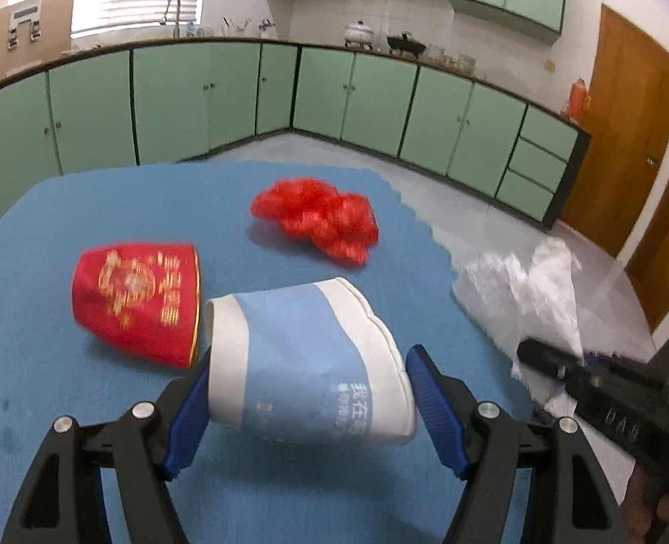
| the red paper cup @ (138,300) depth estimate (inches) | 5.7 |
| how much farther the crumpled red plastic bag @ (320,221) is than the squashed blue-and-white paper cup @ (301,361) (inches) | 5.6 |
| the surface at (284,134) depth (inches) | 89.2 |
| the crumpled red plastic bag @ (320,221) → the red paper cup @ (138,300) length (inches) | 5.8 |
